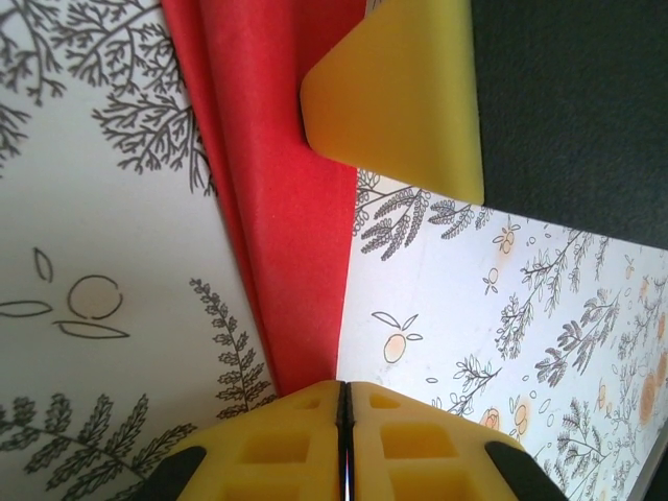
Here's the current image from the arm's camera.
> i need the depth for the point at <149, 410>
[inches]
From where the picture was taken, the point at <149, 410> is about 2.8 in away.
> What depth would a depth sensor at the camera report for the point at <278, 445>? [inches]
The image puts the point at <278, 445> at a depth of 2.8 in.
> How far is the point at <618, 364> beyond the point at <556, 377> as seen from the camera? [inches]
The difference in camera distance, the point at <618, 364> minus the point at <556, 377>, is 2.4 in.
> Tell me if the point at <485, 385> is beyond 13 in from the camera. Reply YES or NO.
NO
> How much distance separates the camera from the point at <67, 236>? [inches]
The range from the camera to the point at <67, 236> is 2.4 in.
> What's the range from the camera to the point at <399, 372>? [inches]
From where the picture was taken, the point at <399, 372> is about 4.4 in away.
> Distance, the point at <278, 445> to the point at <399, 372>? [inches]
In the real scene, the point at <278, 445> and the point at <399, 372> are separated by 1.9 in, point to point.
